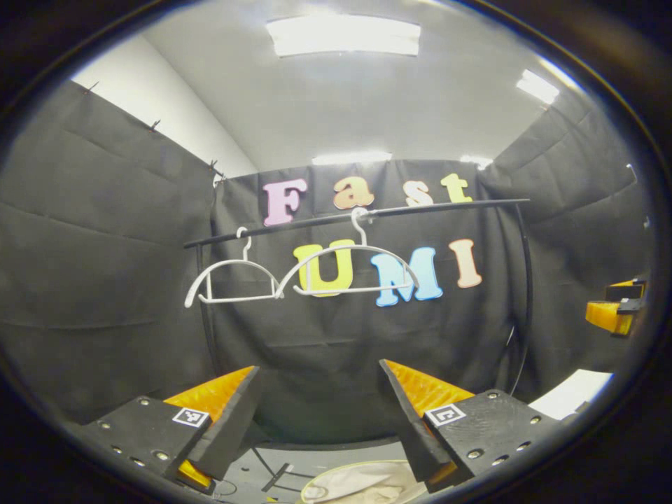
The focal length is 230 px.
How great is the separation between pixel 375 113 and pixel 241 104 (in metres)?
1.635

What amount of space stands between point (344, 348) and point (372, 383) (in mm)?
259

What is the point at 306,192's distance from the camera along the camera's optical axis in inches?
54.08

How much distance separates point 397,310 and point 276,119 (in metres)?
2.752

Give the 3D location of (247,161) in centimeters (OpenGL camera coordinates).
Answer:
(-124.5, 149.4, -279.5)

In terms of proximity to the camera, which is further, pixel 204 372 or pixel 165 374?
pixel 204 372

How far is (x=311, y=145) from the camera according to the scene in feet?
9.274

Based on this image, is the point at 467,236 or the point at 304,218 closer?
the point at 467,236

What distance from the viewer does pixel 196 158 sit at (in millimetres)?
1207

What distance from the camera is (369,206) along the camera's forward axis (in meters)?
1.300

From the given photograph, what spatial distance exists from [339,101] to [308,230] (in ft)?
6.811

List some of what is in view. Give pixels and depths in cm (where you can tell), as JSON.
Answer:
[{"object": "black rail", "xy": [429, 208], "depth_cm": 50.8}, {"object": "clothes", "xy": [360, 484]}]

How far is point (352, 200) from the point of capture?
1329 mm

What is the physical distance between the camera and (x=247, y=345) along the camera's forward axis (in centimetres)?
97.0

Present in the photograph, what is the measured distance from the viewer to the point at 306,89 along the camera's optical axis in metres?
1.884

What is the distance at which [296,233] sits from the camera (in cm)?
126.4

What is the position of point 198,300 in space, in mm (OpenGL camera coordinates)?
(-711, -289, -980)
